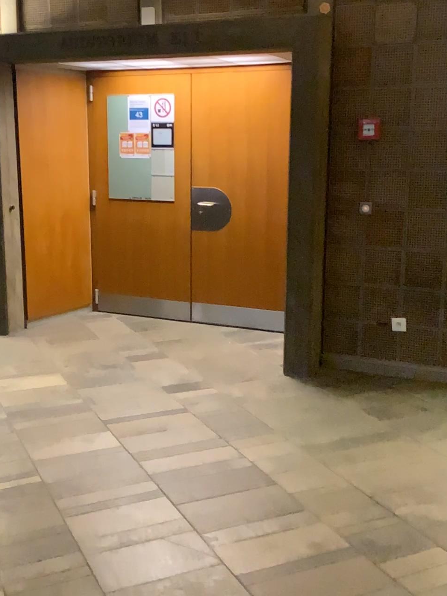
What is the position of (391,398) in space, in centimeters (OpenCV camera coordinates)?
(100, 60, 449)

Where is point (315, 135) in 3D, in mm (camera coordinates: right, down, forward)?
(583, -1035, 4724)

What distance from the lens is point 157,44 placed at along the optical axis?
477 cm

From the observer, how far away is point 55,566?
266 cm

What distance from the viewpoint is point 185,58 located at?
4695 mm

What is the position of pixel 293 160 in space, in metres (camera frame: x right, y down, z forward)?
(0.45, -0.89, 4.76)

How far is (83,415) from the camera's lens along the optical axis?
13.4 feet

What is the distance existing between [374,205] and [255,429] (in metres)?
1.74

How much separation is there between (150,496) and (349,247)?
2.37 m

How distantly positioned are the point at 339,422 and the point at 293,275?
3.70ft

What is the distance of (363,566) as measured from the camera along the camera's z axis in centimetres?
273

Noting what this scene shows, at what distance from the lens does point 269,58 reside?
4655 millimetres

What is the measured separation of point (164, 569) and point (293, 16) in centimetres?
348

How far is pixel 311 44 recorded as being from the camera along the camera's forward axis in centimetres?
464

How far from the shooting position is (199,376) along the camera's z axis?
15.8 feet

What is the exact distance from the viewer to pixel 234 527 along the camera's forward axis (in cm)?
296
